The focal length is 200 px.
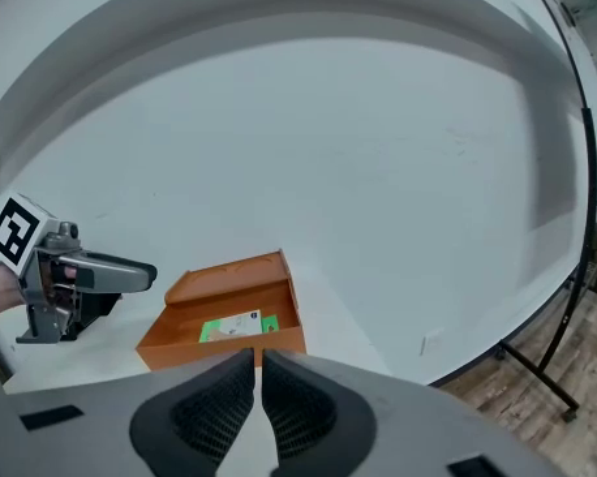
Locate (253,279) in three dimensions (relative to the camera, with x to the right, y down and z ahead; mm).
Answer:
(-85, 80, 367)

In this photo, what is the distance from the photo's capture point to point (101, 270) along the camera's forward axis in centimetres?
12.6

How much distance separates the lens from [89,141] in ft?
1.09

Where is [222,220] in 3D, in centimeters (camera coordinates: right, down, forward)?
(-18.2, -4.4, 45.1)

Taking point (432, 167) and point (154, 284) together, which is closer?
point (154, 284)

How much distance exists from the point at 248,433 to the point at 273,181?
0.46 metres

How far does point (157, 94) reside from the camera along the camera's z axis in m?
0.36

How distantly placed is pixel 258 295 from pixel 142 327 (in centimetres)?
33.0

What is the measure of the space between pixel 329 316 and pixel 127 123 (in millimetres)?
670

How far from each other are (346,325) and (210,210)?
38.3 centimetres

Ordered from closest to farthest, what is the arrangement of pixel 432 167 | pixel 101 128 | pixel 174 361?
pixel 174 361 → pixel 101 128 → pixel 432 167

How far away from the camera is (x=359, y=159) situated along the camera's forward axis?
1.627ft

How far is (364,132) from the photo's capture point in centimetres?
48.7

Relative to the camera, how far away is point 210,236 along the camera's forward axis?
0.45 m

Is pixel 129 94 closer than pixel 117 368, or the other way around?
pixel 117 368

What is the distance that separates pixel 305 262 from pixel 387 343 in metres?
0.44

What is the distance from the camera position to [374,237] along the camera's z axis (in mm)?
542

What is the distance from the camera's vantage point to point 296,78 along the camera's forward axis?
1.407 ft

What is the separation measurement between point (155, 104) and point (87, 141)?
240 millimetres

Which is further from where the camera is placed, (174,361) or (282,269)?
(282,269)

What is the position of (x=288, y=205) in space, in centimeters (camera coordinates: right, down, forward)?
(-2.2, -8.1, 47.8)

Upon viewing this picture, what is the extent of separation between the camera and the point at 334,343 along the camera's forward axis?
0.922ft

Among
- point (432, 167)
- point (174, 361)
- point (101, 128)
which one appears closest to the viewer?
point (174, 361)
